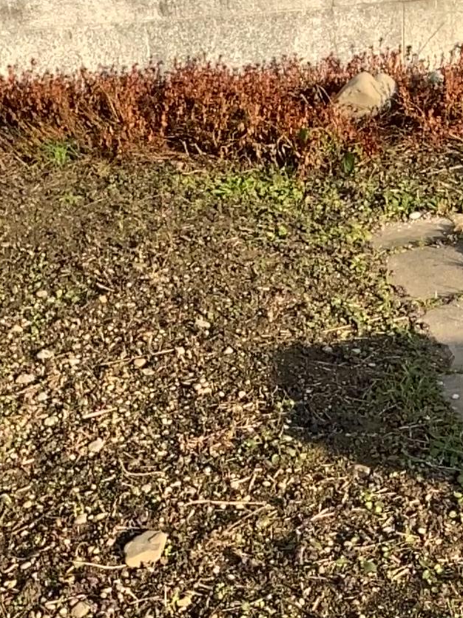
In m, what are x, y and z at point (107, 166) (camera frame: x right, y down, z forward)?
(-0.50, -0.58, 4.88)

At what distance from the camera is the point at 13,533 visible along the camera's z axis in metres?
2.42

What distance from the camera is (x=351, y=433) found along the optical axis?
2.74 meters

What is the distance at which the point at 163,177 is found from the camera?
187 inches

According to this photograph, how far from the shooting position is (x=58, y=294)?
364 centimetres

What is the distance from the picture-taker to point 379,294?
3575 mm

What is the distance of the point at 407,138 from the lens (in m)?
4.85

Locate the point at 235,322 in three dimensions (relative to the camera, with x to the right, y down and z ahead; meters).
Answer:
(0.01, 0.04, 3.39)

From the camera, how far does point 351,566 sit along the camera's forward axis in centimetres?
224

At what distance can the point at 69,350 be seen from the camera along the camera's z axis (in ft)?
10.7

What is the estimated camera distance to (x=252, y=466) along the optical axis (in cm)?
262
